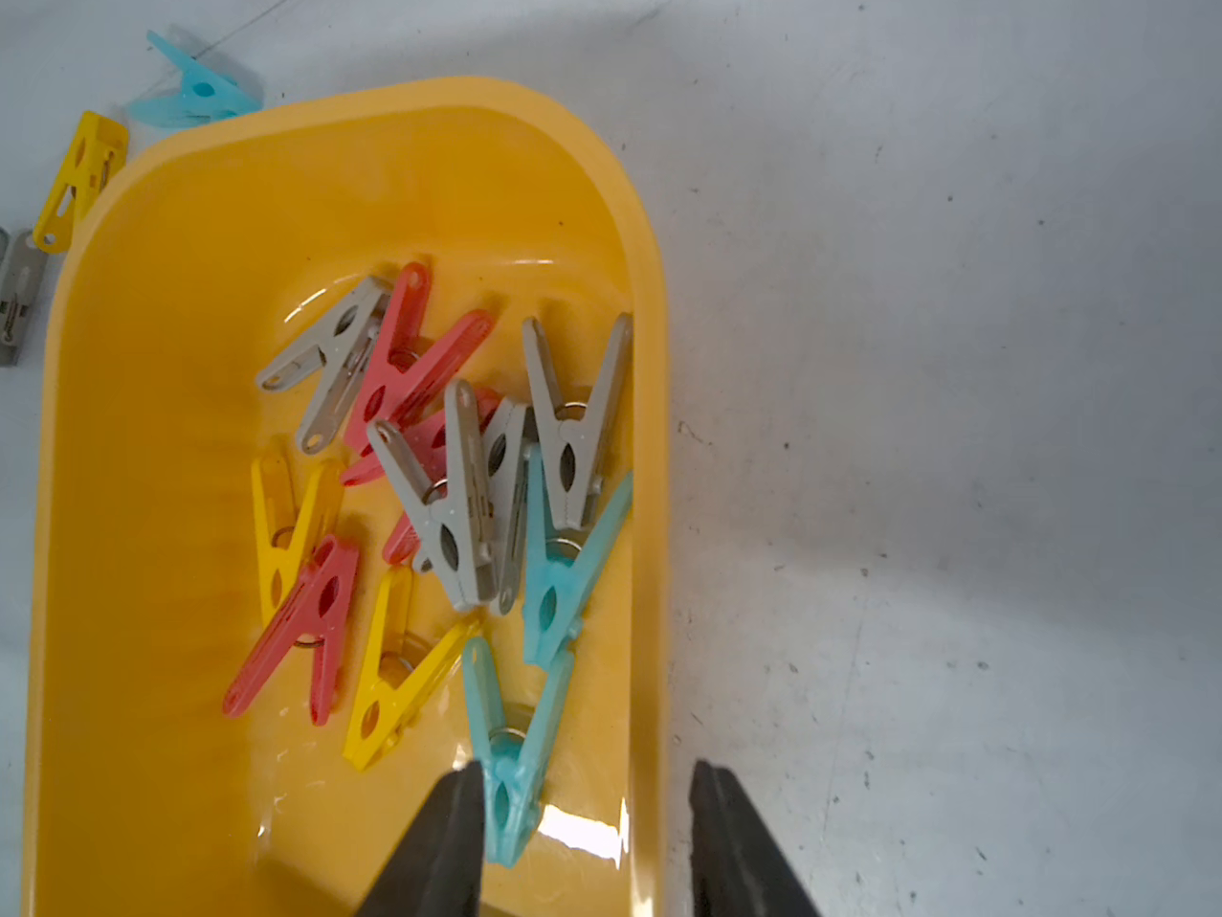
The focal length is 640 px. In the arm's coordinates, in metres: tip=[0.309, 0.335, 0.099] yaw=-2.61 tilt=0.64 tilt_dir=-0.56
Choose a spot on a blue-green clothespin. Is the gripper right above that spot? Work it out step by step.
Blue-green clothespin: at (512, 758)
Spot straight below the gripper: (632, 755)
Gap right in the picture ≈ -0.049 m
Gap up in the picture ≈ -0.024 m
Picture right, in the arm's axes = (cos(yaw), sin(yaw)) = (cos(-2.61), sin(-2.61)) = (-0.862, -0.507)
Picture up, in the arm's axes = (-sin(yaw), cos(yaw)) = (0.507, -0.862)
Move = gap right · picture right + gap up · picture up = -0.049 · (-0.862, -0.507) + (-0.024) · (0.507, -0.862) = (0.030, 0.046) m
Target = tip + move = (0.309, 0.335) + (0.030, 0.046) = (0.339, 0.381) m
Length of the move = √(0.030² + 0.046²) = 0.055 m
Lined up (within 0.02 m)? 0.055 ≥ 0.02, so no
